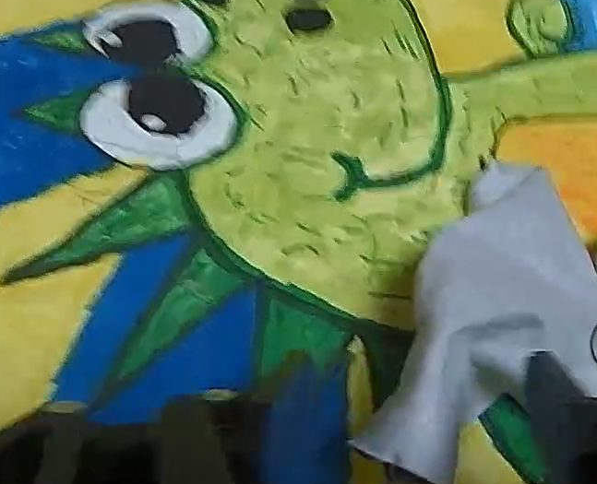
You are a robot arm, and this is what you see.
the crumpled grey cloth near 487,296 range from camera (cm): 17
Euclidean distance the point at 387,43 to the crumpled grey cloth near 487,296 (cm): 13
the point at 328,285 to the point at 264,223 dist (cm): 3
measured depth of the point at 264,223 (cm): 22
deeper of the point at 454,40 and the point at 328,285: point at 454,40
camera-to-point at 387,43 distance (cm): 27
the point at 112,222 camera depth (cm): 21
